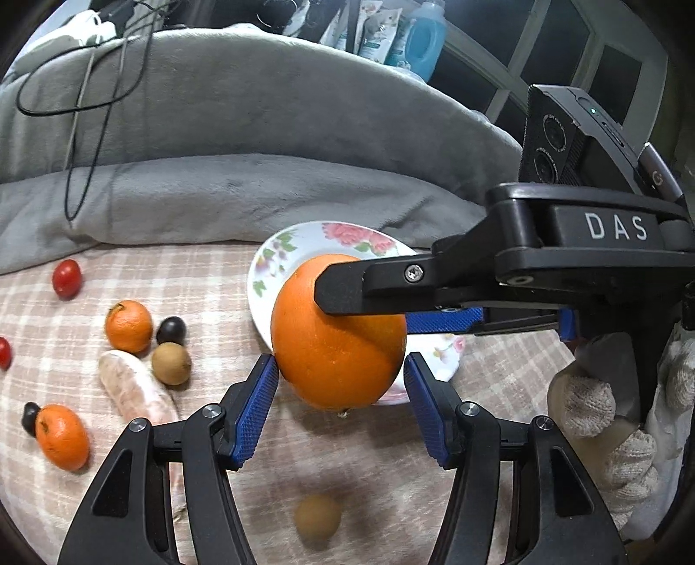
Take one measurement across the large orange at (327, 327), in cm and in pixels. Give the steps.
Physical size ~ 6.5 cm
Edge pixels: (287, 280), (383, 393)
Size in pixels = sqrt((383 - 287)**2 + (393 - 280)**2) = 148 px
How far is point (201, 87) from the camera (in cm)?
16.3
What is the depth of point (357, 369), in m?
0.102
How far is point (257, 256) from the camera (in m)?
0.193
